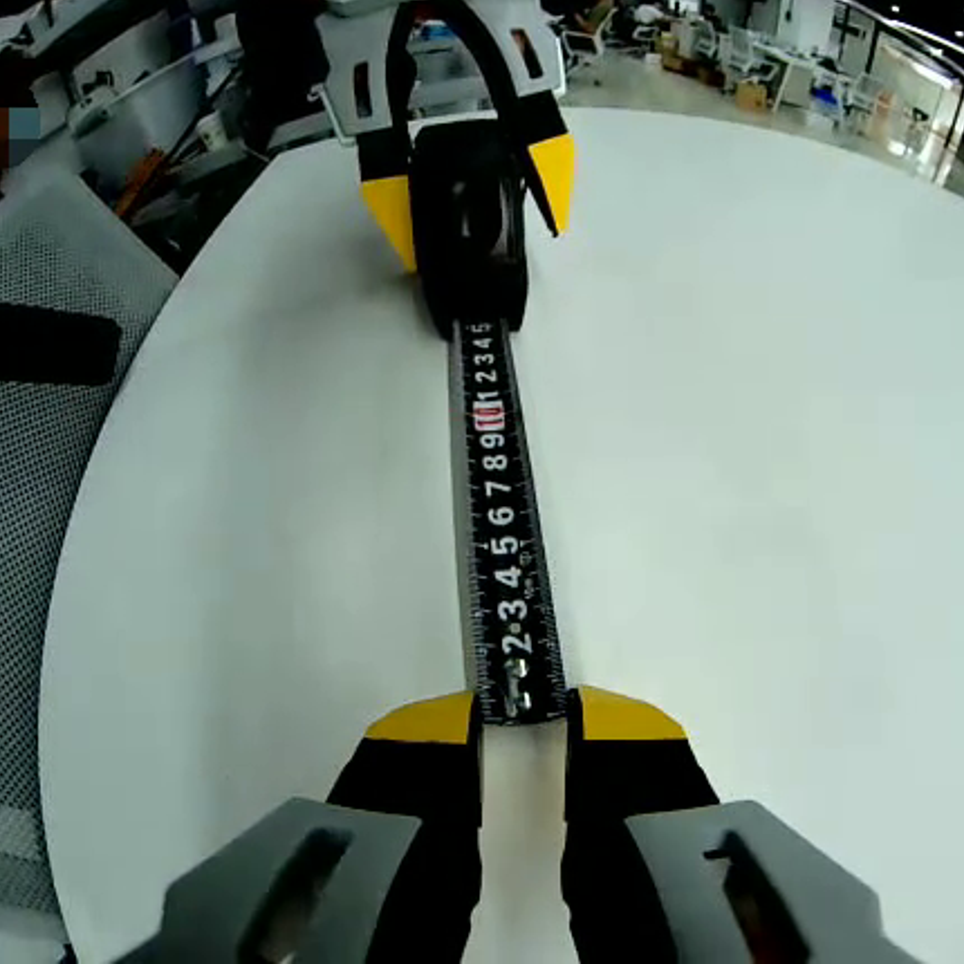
Query: I'm curious how wide the tape measure at pixel (512, 606) is.
(A) 0.113 m
(B) 0.051 m
(C) 0.023 m
Result: (C)
Query: depth of the tape measure at pixel (512, 606)
(A) 0.278 m
(B) 0.129 m
Result: (B)
